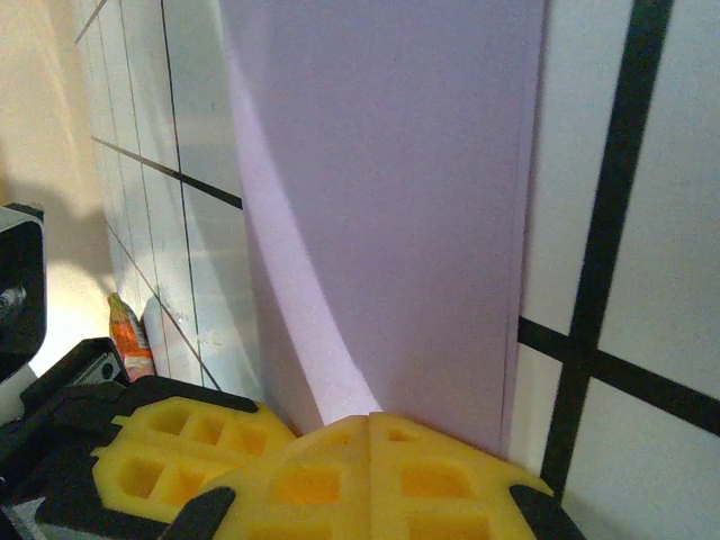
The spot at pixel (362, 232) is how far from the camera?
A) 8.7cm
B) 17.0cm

A

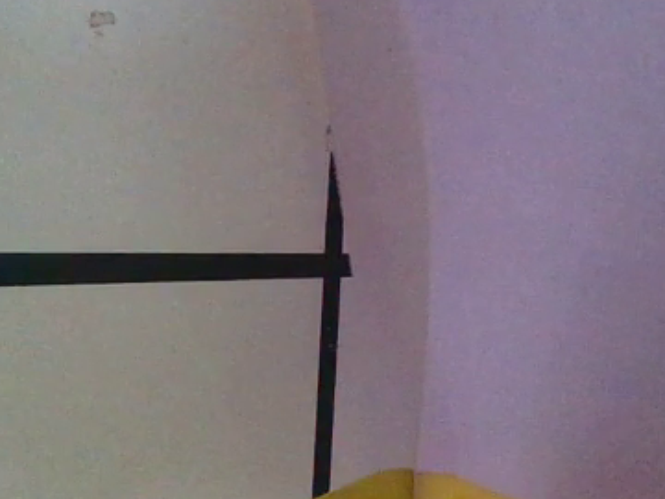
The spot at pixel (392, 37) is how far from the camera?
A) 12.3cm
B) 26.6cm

A

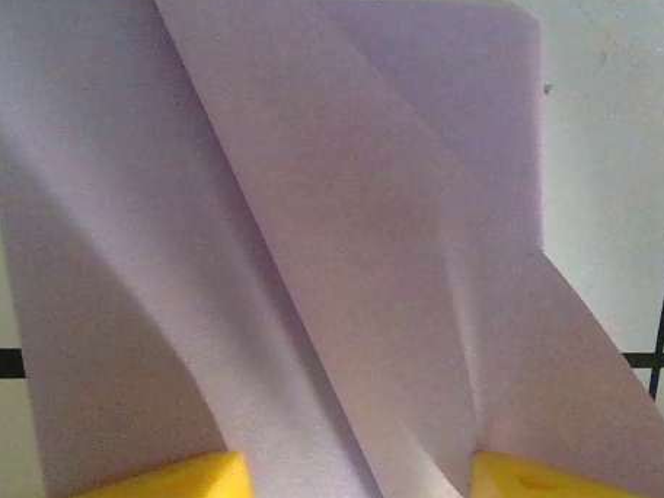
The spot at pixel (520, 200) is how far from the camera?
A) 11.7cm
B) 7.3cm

A

